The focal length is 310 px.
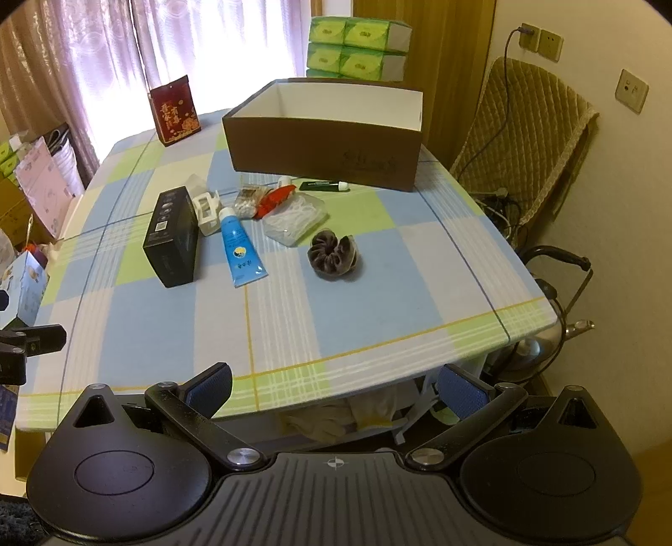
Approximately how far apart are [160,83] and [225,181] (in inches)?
47.55

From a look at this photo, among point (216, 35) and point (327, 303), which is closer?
point (327, 303)

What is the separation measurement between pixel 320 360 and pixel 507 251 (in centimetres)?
32.2

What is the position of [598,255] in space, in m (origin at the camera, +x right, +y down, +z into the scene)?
(0.735, -0.102, 0.658)

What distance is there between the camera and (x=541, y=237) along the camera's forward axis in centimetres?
91.3

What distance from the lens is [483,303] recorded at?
37.1cm

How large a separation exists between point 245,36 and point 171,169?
44.22 inches

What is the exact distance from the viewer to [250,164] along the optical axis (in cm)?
52.5

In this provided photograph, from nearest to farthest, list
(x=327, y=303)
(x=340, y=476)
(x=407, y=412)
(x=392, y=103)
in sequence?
(x=340, y=476), (x=327, y=303), (x=392, y=103), (x=407, y=412)

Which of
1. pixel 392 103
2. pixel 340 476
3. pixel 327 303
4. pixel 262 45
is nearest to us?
pixel 340 476

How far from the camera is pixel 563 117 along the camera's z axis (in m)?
0.61

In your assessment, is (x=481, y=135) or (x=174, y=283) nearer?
(x=174, y=283)

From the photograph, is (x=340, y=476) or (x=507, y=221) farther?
(x=507, y=221)

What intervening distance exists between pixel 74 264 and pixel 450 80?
118.8cm

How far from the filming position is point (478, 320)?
0.36 metres

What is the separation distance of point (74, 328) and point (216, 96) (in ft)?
4.81

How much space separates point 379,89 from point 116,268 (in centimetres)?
61.1

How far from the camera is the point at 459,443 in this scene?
0.199ft

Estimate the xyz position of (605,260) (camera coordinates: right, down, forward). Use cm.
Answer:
(73.8, -8.5, 63.1)

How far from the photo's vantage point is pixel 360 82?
561 millimetres

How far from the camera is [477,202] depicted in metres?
0.93

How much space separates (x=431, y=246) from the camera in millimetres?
430

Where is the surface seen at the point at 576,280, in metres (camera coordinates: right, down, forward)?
(0.680, -0.032, 0.711)
